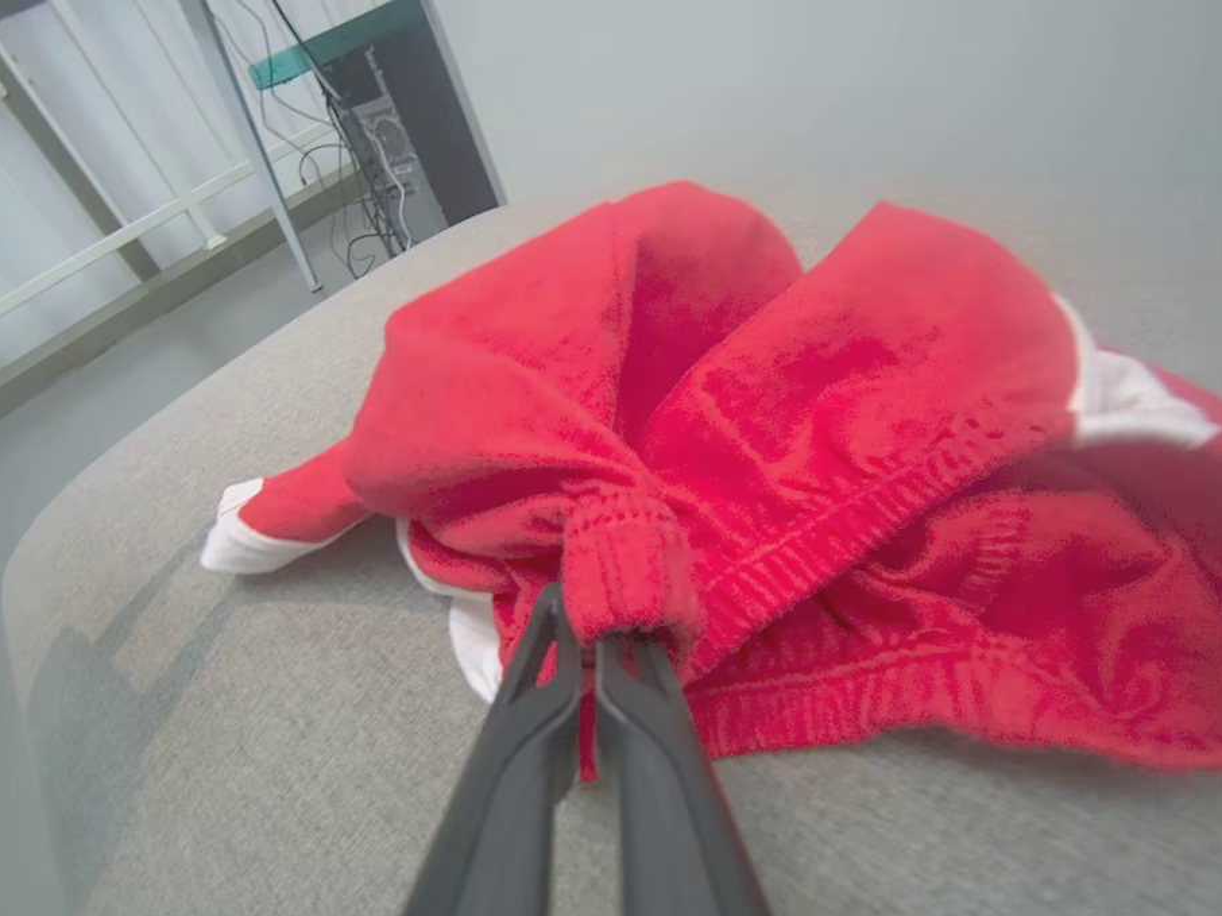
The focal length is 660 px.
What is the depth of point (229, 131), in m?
1.742
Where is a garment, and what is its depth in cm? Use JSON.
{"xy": [931, 521], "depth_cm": 12.5}
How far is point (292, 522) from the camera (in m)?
0.212
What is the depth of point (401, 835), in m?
0.159
